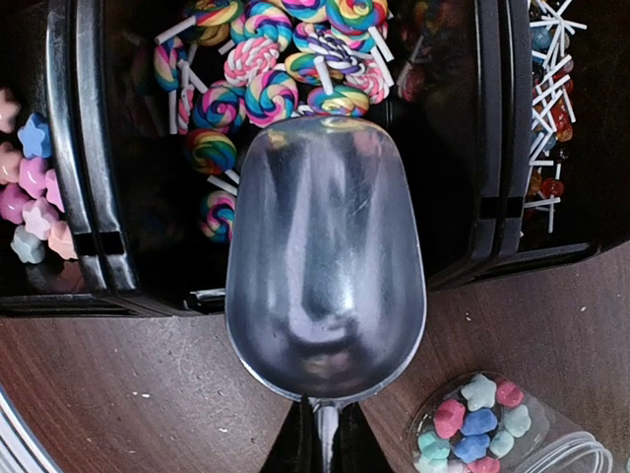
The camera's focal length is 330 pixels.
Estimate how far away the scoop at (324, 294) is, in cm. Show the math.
Physical size ≈ 5.8 cm
Edges: (226, 294), (424, 294)
Size in the image = 424 − 226 = 198 px
Depth = focal length × physical size / size in the image = 330 × 5.8 / 198 = 9.7 cm
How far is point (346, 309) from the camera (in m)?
0.101
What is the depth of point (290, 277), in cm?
10.4
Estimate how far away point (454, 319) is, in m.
0.182
